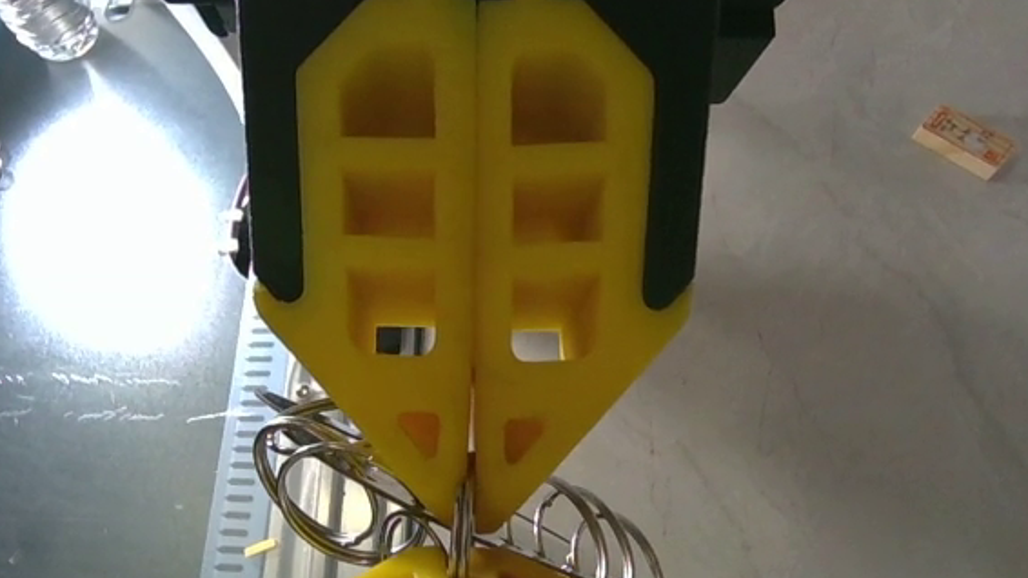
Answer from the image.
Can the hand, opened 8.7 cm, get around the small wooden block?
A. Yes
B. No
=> A
